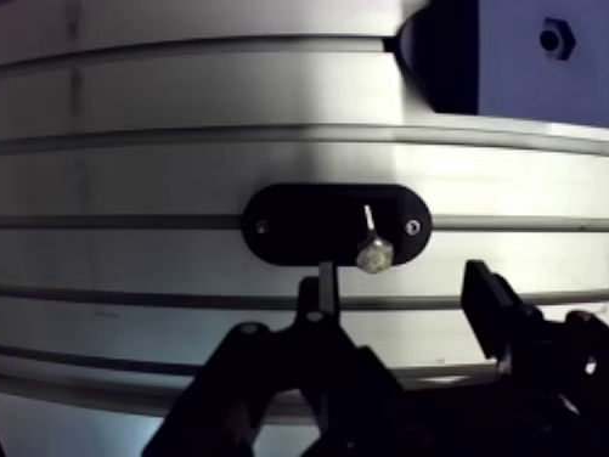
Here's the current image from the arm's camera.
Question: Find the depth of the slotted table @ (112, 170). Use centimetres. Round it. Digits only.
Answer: 26

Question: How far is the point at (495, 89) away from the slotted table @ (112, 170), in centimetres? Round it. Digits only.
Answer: 21

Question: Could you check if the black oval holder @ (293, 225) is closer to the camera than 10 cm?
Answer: No.

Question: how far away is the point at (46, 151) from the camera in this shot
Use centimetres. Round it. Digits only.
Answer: 26

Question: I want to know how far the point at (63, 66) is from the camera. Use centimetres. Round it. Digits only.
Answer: 25

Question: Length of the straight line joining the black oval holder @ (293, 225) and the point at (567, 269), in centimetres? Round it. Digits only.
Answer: 18

